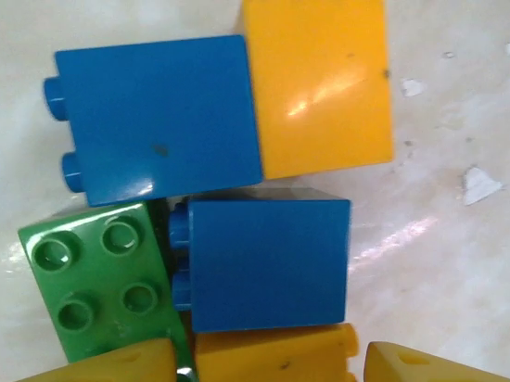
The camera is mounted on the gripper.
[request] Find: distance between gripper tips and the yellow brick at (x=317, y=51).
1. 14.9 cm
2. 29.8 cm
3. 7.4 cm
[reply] 3.
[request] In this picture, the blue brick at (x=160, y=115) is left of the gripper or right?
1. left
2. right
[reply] 1.
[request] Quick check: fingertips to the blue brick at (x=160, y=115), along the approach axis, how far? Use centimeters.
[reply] 0.9 cm.
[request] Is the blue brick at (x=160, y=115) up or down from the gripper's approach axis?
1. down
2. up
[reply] 2.
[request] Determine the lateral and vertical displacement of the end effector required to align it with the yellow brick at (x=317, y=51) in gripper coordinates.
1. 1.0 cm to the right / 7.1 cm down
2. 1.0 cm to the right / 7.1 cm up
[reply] 2.
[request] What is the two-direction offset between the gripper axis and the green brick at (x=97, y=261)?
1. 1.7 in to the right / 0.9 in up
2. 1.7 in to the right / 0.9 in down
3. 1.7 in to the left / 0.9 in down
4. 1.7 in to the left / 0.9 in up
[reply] 4.
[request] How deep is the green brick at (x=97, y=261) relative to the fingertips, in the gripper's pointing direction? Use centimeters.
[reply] 0.8 cm.
